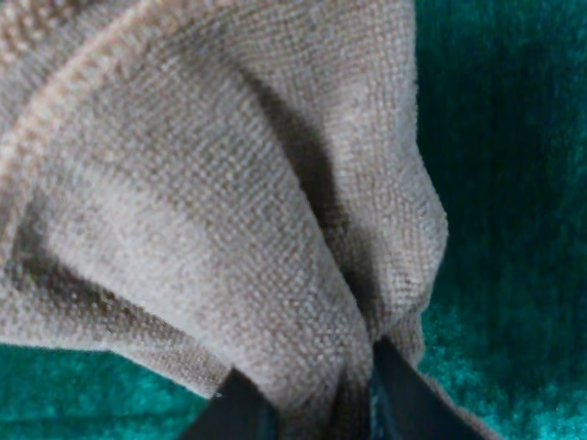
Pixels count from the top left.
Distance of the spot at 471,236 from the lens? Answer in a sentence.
That's 26.0 centimeters.
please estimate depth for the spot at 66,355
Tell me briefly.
About 26.6 centimeters.
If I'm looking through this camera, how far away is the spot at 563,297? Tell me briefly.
Looks like 26.8 centimeters.
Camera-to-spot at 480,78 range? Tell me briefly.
Looks like 24.7 centimeters.
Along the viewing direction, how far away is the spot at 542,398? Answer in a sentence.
I'd say 27.8 centimeters.
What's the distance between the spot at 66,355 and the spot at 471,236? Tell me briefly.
~19.8 centimeters
